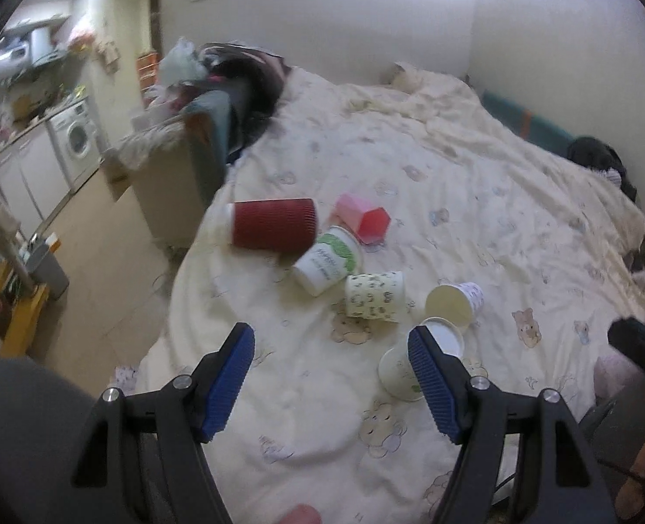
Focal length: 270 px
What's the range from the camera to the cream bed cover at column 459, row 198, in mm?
542mm
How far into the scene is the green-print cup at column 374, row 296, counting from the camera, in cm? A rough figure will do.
31cm
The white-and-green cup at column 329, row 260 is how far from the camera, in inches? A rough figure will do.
14in
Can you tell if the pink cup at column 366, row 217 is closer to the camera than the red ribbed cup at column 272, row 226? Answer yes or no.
no
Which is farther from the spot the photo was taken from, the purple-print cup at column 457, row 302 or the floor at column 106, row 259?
the floor
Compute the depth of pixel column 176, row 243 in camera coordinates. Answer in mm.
1022mm
